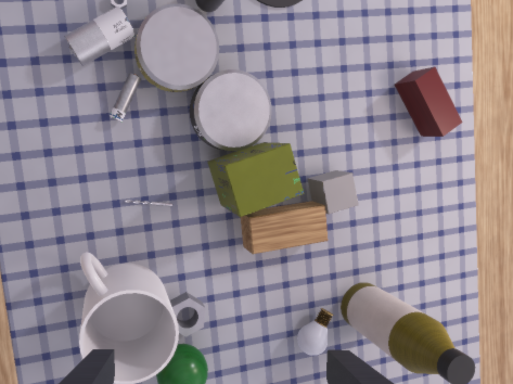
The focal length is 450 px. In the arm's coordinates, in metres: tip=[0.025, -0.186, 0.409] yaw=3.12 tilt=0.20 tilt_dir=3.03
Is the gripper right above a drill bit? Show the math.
Drill bit: pixel (152, 203)
Going straight down, the gripper lands at: (139, 201)
Error right in the image: about 0.014 m
Error up in the image: about -0.003 m
Image right, in the arm's axes = (cos(yaw), sin(yaw)) = (cos(3.12), sin(3.12)) = (-1.000, 0.022)
Image up, in the arm's axes = (-sin(yaw), cos(yaw)) = (-0.022, -1.000)
Move = error right * image right + error up * image up = 0.014 * (-1.000, 0.022) + (-0.003) * (-0.022, -1.000) = (-0.014, 0.003) m
Goal = tip + move = (0.025, -0.186) + (-0.014, 0.003) = (0.011, -0.183) m
Length of the move = sqrt((-0.014)^2 + 0.003^2) = 0.014 m
Lined up (within 0.02 m)? 0.014 < 0.02, so yes
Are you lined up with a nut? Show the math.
Nut: pixel (197, 315)
Going straight down, the gripper lands at: (139, 201)
Error right in the image: about 0.064 m
Error up in the image: about -0.127 m
Image right, in the arm's axes = (cos(yaw), sin(yaw)) = (cos(3.12), sin(3.12)) = (-1.000, 0.022)
Image up, in the arm's axes = (-sin(yaw), cos(yaw)) = (-0.022, -1.000)
Move = error right * image right + error up * image up = 0.064 * (-1.000, 0.022) + (-0.127) * (-0.022, -1.000) = (-0.061, 0.128) m
Goal = tip + move = (0.025, -0.186) + (-0.061, 0.128) = (-0.036, -0.058) m
Length of the move = sqrt((-0.061)^2 + 0.128^2) = 0.142 m
Lined up (within 0.02 m)? 0.142 >= 0.02, so no
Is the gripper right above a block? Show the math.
Block: pixel (284, 227)
Going straight down, the gripper lands at: (139, 201)
Error right in the image: about 0.156 m
Error up in the image: about -0.027 m
Image right, in the arm's axes = (cos(yaw), sin(yaw)) = (cos(3.12), sin(3.12)) = (-1.000, 0.022)
Image up, in the arm's axes = (-sin(yaw), cos(yaw)) = (-0.022, -1.000)
Move = error right * image right + error up * image up = 0.156 * (-1.000, 0.022) + (-0.027) * (-0.022, -1.000) = (-0.155, 0.030) m
Goal = tip + move = (0.025, -0.186) + (-0.155, 0.030) = (-0.130, -0.156) m
Length of the move = sqrt((-0.155)^2 + 0.030^2) = 0.158 m
Lined up (within 0.02 m)? 0.158 >= 0.02, so no
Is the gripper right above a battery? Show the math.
Battery: pixel (125, 97)
Going straight down, the gripper lands at: (139, 201)
Error right in the image: about -0.015 m
Error up in the image: about 0.111 m
Image right, in the arm's axes = (cos(yaw), sin(yaw)) = (cos(3.12), sin(3.12)) = (-1.000, 0.022)
Image up, in the arm's axes = (-sin(yaw), cos(yaw)) = (-0.022, -1.000)
Move = error right * image right + error up * image up = -0.015 * (-1.000, 0.022) + 0.111 * (-0.022, -1.000) = (0.013, -0.111) m
Goal = tip + move = (0.025, -0.186) + (0.013, -0.111) = (0.038, -0.297) m
Length of the move = sqrt(0.013^2 + (-0.111)^2) = 0.112 m
Lined up (within 0.02 m)? 0.112 >= 0.02, so no
